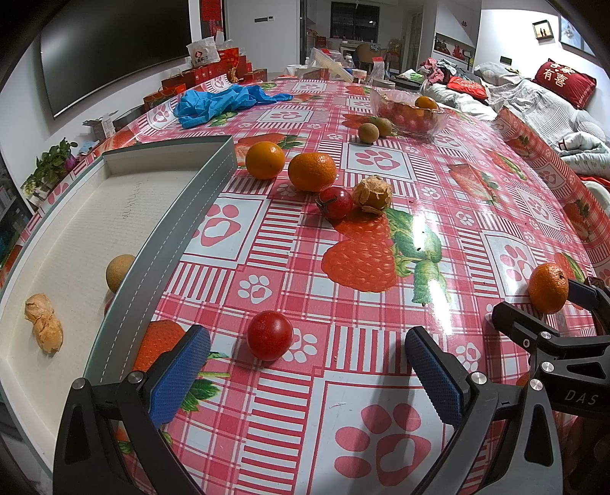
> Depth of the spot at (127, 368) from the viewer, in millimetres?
90 millimetres
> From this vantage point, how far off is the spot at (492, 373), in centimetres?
9.4 centimetres
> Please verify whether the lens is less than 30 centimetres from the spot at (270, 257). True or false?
true
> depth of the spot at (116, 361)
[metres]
0.082 metres
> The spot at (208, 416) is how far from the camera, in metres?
0.087 metres
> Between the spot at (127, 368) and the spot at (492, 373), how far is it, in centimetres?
20.7 centimetres
